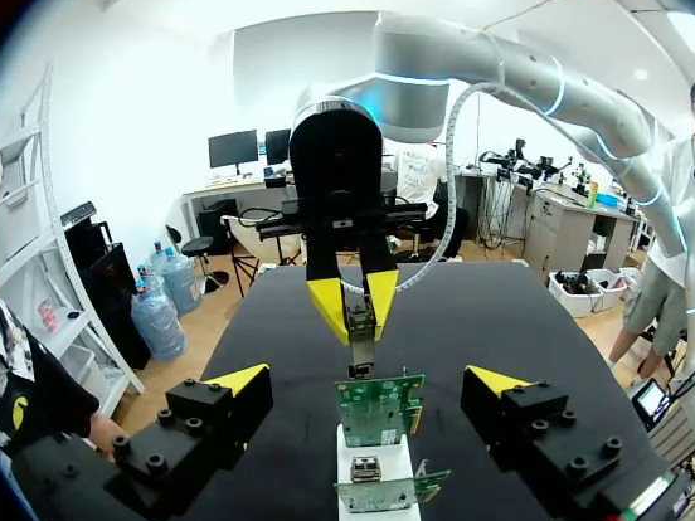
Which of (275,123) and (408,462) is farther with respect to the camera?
(275,123)

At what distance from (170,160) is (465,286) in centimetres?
259.4

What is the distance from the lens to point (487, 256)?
7.267 feet

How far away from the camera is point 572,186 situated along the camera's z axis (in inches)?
79.21

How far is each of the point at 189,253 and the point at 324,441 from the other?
1973 mm

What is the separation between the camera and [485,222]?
7.614 feet

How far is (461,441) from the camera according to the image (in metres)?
0.24

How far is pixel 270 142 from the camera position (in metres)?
2.40

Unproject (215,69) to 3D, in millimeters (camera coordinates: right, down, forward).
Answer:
(-1569, -2223, 2203)

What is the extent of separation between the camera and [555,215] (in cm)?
139.8

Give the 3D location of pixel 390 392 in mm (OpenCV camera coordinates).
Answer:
(31, 98, 178)

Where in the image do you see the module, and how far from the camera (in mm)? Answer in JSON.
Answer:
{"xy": [358, 332], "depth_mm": 178}

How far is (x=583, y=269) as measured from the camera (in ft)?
4.97

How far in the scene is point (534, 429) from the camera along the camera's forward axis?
4.6 centimetres

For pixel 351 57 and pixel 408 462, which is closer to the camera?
pixel 408 462

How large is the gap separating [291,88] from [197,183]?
1416 millimetres

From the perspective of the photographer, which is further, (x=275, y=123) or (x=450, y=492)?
(x=275, y=123)

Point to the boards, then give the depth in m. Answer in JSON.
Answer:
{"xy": [380, 408], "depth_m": 0.187}

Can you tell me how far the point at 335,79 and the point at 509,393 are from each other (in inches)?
116.21
